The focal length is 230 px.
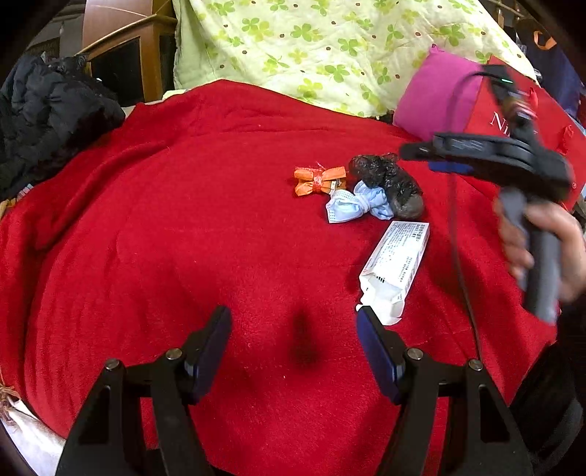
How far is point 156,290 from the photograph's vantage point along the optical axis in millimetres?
179

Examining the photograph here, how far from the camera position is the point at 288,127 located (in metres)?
0.458

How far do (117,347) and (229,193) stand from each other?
8.81 inches

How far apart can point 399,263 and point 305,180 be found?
167 millimetres

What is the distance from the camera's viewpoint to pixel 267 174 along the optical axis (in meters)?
0.312

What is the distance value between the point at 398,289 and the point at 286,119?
1.615ft

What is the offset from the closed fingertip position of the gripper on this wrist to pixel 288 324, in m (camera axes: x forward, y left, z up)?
(0.043, 0.002, -0.024)

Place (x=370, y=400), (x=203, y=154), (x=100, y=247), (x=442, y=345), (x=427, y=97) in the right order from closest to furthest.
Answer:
(x=370, y=400) → (x=442, y=345) → (x=100, y=247) → (x=203, y=154) → (x=427, y=97)

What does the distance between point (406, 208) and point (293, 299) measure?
6.47 inches

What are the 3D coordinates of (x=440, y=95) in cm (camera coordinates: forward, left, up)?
(41.4, -41.8, 43.9)

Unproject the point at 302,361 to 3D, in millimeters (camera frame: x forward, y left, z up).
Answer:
(155, -8, -84)

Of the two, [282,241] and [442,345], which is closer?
[442,345]

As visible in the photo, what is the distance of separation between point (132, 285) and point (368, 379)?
228mm

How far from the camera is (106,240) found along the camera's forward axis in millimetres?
210

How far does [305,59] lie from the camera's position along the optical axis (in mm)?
654

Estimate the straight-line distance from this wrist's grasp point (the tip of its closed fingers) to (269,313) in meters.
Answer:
0.053

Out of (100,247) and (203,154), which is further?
(203,154)

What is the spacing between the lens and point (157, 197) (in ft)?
0.878

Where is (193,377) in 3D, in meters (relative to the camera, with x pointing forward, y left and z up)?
(0.066, 0.035, -0.045)

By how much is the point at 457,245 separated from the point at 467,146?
6.98 inches

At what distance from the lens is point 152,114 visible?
1.260 ft

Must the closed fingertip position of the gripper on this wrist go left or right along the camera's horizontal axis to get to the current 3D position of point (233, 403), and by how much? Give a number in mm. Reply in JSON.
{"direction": "left", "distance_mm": 42}

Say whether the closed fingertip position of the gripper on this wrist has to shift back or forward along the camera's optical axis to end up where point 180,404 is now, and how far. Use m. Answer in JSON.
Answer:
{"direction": "back", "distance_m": 0.080}

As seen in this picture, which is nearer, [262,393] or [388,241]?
[262,393]

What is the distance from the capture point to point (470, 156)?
0.391 ft

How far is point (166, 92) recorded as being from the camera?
58.6 cm

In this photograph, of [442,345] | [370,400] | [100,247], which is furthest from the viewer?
[100,247]
